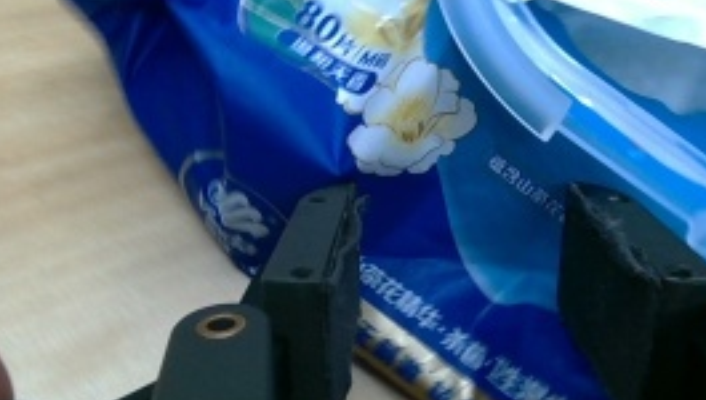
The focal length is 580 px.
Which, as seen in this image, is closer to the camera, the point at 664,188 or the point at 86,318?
the point at 664,188

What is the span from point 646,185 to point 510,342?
0.034 metres

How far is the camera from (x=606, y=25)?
97 millimetres

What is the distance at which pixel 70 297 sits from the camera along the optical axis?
11.9 cm

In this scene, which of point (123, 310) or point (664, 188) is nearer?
point (664, 188)

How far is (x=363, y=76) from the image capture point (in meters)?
0.099

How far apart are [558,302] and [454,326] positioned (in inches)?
0.72

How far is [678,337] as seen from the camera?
0.067m

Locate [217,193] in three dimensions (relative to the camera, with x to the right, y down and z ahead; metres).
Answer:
(-0.028, -0.001, 0.122)

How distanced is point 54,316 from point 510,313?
0.087 metres

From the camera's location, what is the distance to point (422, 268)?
9.9 centimetres

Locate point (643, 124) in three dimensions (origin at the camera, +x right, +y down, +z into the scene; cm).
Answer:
(4.7, -1.2, 9.1)

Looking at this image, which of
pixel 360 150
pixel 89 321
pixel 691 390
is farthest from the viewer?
pixel 89 321

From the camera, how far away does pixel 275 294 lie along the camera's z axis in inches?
2.80

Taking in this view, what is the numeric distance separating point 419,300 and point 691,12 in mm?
69

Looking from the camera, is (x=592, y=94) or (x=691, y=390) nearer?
(x=691, y=390)

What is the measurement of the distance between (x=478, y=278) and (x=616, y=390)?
29mm

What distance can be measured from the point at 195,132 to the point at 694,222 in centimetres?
8.9

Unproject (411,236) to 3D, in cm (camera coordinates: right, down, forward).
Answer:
(1.0, 0.6, 9.9)

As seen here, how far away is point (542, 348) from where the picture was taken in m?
0.094

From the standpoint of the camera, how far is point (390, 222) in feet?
0.325

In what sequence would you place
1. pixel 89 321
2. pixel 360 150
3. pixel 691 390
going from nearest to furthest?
1. pixel 691 390
2. pixel 360 150
3. pixel 89 321

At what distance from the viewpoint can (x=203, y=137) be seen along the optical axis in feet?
0.379
